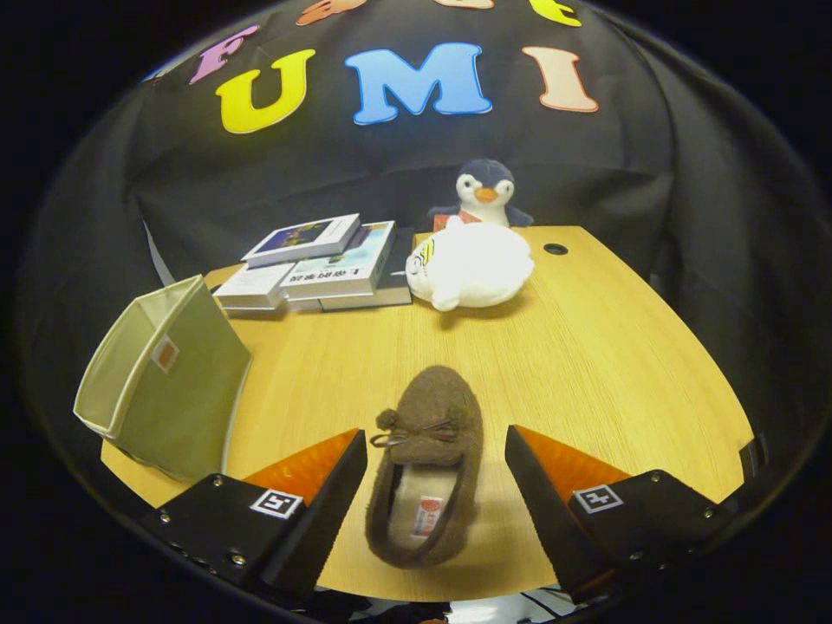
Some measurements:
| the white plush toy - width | 0.190 m |
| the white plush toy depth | 0.383 m |
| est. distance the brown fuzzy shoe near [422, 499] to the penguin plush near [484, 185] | 0.494 m |
